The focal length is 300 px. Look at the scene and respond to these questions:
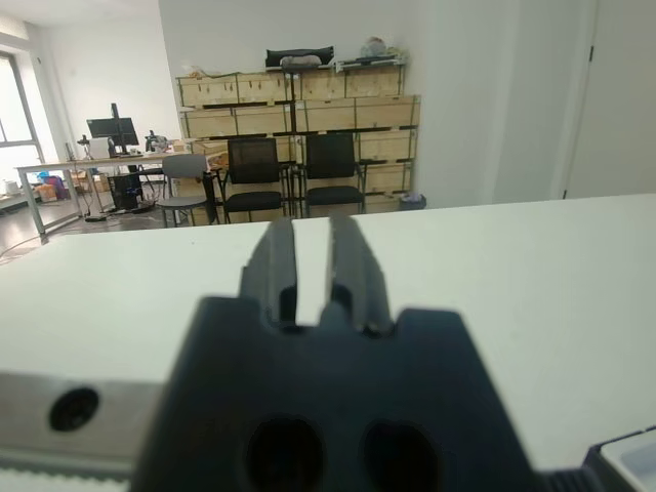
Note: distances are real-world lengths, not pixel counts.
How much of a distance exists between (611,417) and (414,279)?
216 mm

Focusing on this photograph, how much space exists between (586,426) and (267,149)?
239.4cm

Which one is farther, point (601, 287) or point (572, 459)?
point (601, 287)

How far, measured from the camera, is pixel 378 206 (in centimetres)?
283.6

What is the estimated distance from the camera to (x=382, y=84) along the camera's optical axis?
268.8 cm

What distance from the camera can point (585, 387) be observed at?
0.22 metres

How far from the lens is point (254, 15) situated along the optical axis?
8.656ft

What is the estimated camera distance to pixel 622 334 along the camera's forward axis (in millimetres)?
268

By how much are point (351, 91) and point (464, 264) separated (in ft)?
8.74

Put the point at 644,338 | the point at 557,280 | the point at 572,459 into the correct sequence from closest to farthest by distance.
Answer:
the point at 572,459, the point at 644,338, the point at 557,280

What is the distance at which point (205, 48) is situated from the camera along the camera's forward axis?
271.0 centimetres

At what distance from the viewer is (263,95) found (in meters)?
2.61

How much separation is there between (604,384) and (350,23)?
323.5cm

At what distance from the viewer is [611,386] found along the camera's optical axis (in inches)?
8.55

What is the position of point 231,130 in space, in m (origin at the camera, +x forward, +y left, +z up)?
(2.660, 0.694, 1.029)

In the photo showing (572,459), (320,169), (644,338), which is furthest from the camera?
(320,169)

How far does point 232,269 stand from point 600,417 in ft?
1.33

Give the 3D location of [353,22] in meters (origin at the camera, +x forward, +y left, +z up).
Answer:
(2.678, -0.383, 2.006)

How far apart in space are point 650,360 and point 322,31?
3.19m

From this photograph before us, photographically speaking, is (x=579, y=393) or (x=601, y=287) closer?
(x=579, y=393)

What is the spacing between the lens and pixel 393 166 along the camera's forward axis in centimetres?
275.2

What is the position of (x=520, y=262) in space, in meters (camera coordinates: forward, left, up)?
(0.415, -0.289, -0.021)
